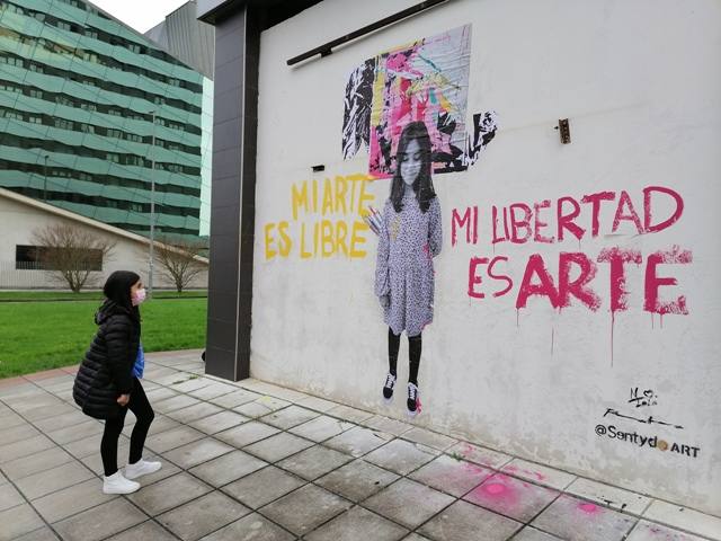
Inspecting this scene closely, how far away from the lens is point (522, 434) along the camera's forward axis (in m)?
3.96

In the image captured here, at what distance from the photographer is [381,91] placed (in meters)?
5.11

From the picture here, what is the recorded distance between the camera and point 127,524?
3.05m

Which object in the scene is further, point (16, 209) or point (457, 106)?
point (16, 209)

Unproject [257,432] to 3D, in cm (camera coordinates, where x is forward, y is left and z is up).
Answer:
(464, 103, -161)

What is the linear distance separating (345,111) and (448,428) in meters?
3.69

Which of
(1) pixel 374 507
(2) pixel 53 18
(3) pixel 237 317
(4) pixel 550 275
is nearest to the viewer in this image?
(1) pixel 374 507

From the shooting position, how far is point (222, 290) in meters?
6.76

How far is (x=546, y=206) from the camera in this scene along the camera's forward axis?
386 cm

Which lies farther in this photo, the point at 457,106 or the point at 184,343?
the point at 184,343

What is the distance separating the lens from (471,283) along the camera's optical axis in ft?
14.1

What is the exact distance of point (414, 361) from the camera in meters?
4.72

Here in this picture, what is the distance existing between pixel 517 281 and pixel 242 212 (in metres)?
4.00

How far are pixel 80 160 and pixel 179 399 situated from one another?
145 ft

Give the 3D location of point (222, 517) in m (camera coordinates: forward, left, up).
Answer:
(3.12, 0.92, -1.65)

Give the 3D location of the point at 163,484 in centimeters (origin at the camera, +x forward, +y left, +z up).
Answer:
(361, 152, -165)

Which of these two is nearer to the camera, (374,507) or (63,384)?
(374,507)

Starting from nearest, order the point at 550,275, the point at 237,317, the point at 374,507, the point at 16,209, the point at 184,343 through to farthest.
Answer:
the point at 374,507
the point at 550,275
the point at 237,317
the point at 184,343
the point at 16,209

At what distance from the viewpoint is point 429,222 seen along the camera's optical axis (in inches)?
182

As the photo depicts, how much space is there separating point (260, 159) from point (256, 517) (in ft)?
15.6

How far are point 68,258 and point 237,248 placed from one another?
28189mm

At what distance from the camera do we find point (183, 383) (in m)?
6.53

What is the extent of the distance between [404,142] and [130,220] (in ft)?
151
